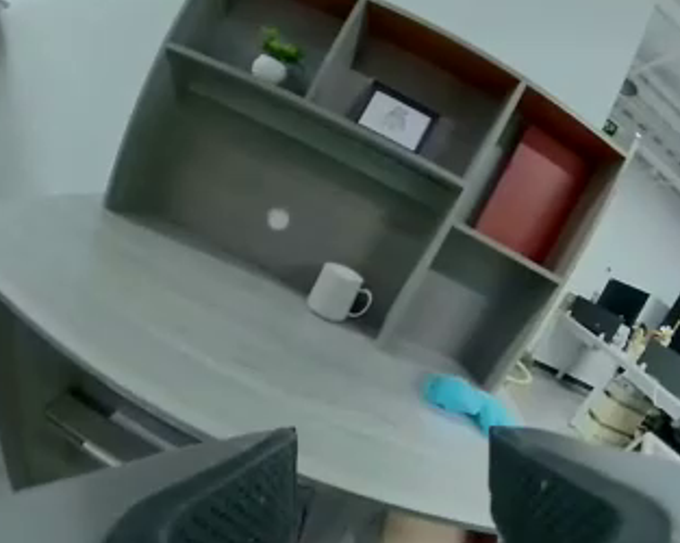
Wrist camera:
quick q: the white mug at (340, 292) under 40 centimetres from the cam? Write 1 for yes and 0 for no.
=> 0
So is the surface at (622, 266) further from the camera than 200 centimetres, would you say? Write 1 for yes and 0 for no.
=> 1
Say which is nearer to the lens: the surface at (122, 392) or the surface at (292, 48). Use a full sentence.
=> Of the surface at (122, 392) and the surface at (292, 48), the shallower in depth is the surface at (122, 392).
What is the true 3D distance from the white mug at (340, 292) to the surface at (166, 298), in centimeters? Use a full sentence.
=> The vector from the white mug at (340, 292) to the surface at (166, 298) has a length of 30.4 centimetres.
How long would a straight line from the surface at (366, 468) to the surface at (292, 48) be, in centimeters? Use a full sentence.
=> The vector from the surface at (366, 468) to the surface at (292, 48) has a length of 66.2 centimetres.
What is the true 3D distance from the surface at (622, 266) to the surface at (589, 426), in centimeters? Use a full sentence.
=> The surface at (589, 426) lies at a distance from the surface at (622, 266) of about 204.0 centimetres.
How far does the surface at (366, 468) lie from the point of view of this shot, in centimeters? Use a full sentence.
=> The surface at (366, 468) sits 32.9 centimetres from the camera.
